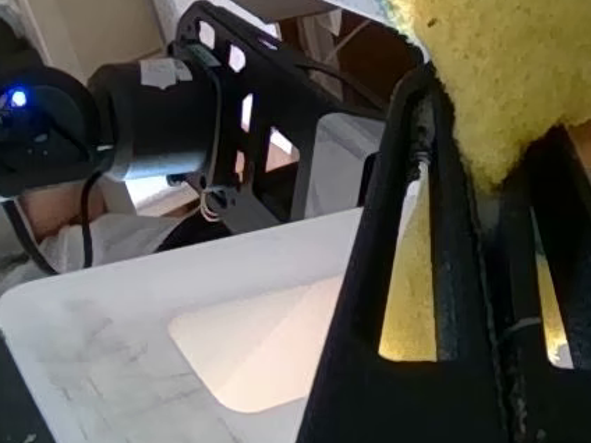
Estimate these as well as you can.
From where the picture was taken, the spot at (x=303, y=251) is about 40 centimeters away.
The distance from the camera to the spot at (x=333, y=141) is 55 centimeters.
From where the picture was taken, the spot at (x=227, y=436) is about 31 centimeters away.
